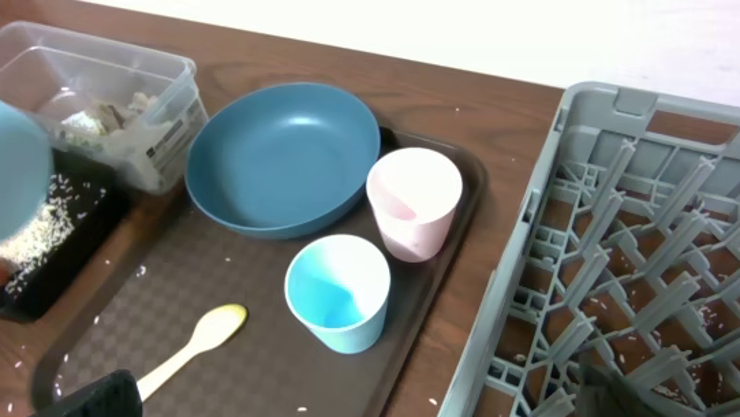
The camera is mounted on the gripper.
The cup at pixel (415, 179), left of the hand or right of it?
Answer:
To line up with the cup at pixel (415, 179), the gripper must shift right.
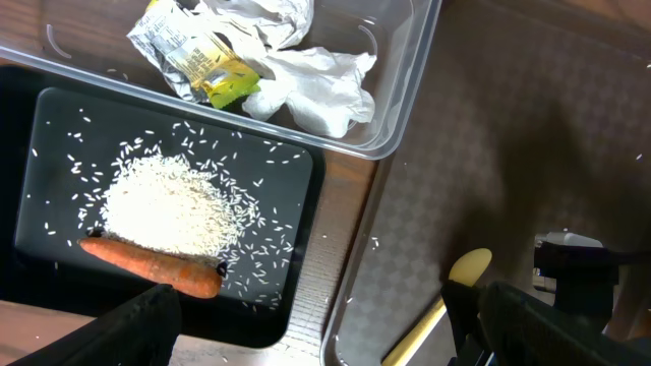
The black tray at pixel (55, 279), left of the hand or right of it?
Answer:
To line up with the black tray at pixel (55, 279), the gripper must shift left.
